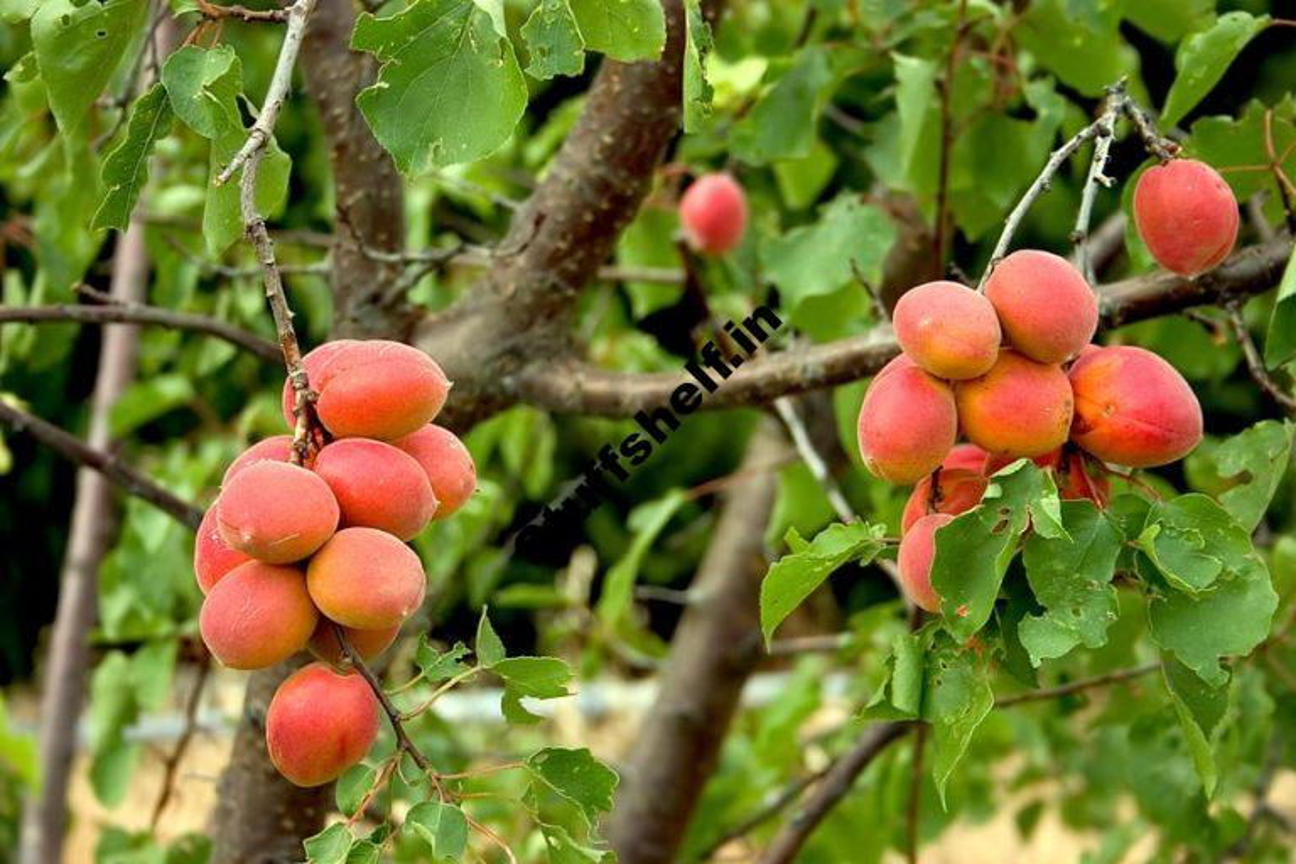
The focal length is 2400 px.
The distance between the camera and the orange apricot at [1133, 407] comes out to 83.3 cm.
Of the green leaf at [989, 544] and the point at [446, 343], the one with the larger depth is the point at [446, 343].
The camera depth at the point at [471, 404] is 116.8 cm.
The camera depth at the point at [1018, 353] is 83.9 cm.
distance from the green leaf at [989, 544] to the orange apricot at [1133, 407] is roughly 7.6 cm
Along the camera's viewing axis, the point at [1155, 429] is 83.4 cm out.
